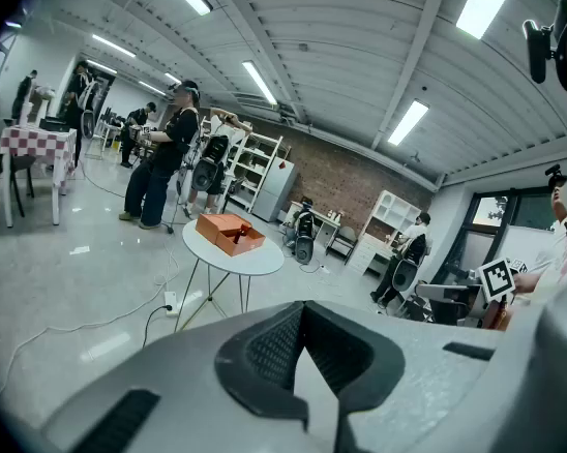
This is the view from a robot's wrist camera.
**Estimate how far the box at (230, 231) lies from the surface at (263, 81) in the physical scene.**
3.09 m

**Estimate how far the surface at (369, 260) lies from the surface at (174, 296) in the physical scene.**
3.41 m

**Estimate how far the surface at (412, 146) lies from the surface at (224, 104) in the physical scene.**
5.78 m

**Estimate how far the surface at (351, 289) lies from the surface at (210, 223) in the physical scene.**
2.43 m

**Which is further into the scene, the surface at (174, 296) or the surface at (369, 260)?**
the surface at (369, 260)

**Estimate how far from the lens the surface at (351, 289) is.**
2.33 m

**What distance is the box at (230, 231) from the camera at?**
0.73 m

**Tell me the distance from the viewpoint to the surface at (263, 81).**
2.26 m

